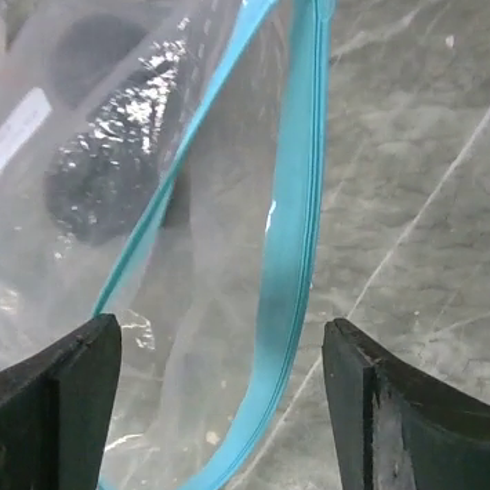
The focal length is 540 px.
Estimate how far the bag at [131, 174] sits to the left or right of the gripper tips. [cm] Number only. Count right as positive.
-6.3
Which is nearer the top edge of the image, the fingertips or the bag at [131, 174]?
the bag at [131, 174]
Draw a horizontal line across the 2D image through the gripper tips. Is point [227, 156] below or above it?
above
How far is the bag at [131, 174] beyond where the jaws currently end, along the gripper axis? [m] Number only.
0.160
